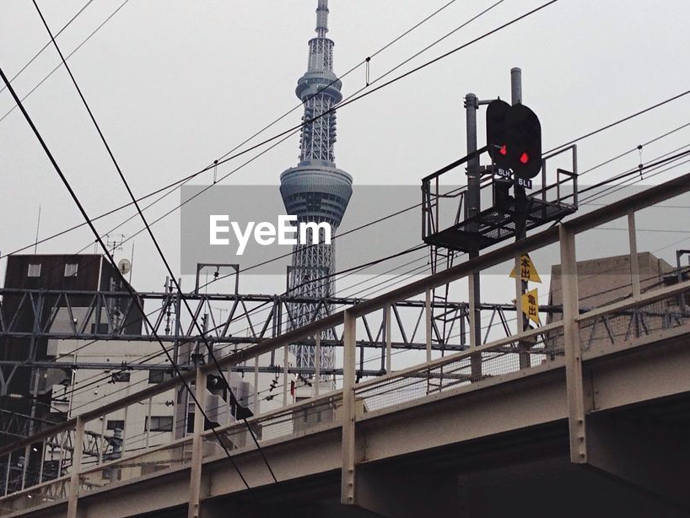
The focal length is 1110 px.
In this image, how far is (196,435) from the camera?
1517 centimetres

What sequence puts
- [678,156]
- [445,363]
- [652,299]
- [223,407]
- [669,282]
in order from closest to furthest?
[652,299]
[445,363]
[678,156]
[669,282]
[223,407]

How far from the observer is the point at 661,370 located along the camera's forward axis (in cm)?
980

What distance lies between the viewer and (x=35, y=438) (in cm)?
2036

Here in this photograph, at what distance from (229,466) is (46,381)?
58556 millimetres

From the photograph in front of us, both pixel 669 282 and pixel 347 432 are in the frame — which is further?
pixel 669 282

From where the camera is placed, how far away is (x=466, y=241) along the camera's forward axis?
18.4 meters

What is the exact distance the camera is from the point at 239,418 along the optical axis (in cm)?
1548

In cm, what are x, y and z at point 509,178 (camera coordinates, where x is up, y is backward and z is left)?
(126, -1732, -258)

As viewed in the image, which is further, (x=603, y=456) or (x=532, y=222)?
(x=532, y=222)

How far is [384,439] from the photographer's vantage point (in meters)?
12.7

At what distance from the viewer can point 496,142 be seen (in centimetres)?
1654

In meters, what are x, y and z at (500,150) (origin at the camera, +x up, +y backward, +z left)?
(1.62, -16.56, -2.33)

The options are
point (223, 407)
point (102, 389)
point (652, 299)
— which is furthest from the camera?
point (102, 389)

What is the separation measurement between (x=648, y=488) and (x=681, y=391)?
4.73ft

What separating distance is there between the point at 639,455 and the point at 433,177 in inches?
405

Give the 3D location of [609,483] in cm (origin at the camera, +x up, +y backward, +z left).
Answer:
(-244, -1212, -288)

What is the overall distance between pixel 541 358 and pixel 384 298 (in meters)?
5.30

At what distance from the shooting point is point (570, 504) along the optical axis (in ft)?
40.9

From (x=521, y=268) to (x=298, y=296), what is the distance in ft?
85.8

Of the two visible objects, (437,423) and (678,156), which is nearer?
(437,423)

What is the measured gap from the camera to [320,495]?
1494 cm

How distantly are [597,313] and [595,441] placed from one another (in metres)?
1.24
